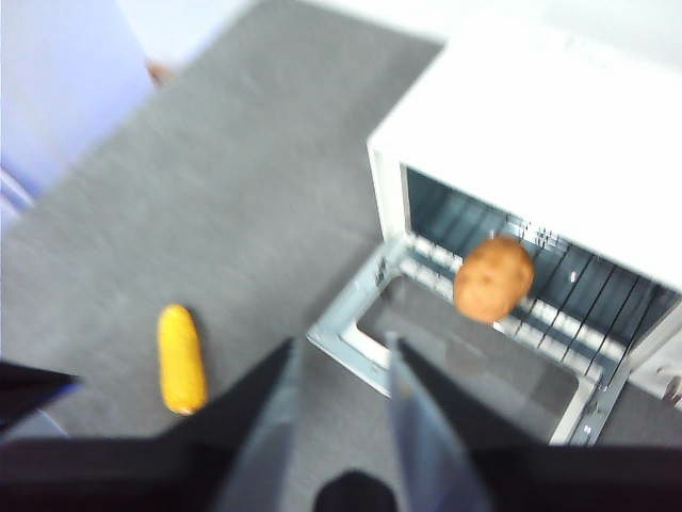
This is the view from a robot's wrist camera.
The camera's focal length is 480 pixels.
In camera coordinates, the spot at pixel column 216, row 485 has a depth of 66mm.
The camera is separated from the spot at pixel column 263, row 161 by 730mm.
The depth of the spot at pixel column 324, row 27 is 869mm.
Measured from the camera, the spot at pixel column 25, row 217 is 738mm away.
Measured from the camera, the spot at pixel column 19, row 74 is 1166mm away.
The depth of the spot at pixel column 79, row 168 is 776mm.
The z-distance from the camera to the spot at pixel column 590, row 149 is 401mm.
